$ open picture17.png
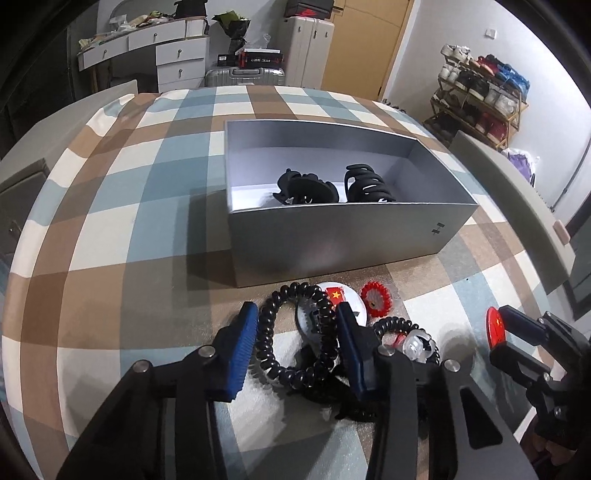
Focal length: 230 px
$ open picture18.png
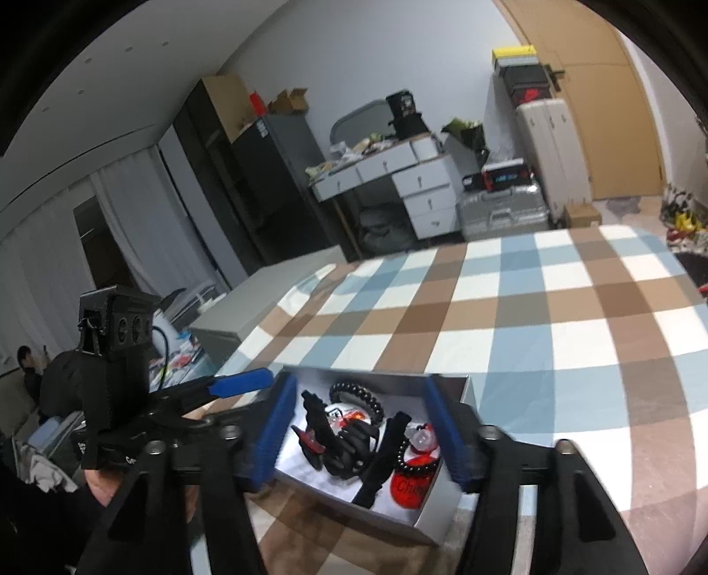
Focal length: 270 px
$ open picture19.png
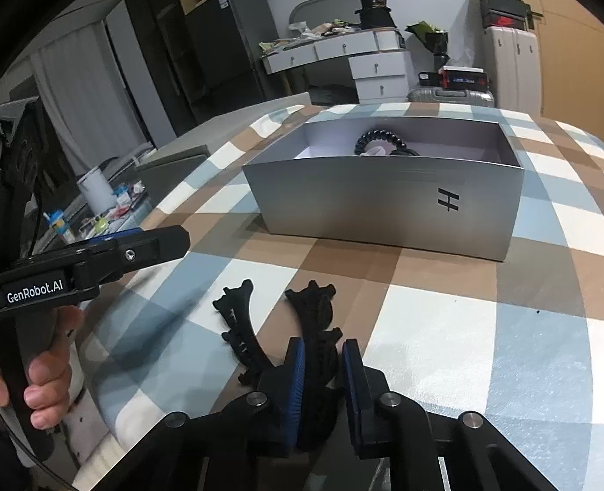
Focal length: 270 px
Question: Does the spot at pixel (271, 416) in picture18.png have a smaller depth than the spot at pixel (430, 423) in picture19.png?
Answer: no

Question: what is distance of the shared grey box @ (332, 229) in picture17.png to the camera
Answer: 11.0 centimetres

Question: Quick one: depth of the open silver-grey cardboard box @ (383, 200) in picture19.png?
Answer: 15.3 centimetres

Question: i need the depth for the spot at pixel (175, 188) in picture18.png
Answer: 248.7 centimetres

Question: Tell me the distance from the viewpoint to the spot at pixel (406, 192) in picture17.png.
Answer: 21.2 centimetres

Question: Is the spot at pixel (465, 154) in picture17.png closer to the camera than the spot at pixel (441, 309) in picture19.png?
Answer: no

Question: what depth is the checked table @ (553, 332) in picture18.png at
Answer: 21.8 centimetres

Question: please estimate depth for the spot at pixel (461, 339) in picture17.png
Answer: 13.5 centimetres

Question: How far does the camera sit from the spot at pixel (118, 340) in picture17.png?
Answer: 9.8 centimetres

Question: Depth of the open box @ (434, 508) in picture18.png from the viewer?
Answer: 10.3 centimetres

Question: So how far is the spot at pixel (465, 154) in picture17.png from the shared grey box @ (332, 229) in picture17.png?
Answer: 51.9 centimetres

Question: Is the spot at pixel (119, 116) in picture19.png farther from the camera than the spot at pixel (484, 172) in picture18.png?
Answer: yes

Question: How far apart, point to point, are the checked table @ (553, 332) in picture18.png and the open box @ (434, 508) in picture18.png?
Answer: 20.4 centimetres

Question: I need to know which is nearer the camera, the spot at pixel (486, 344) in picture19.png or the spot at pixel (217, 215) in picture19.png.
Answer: the spot at pixel (486, 344) in picture19.png

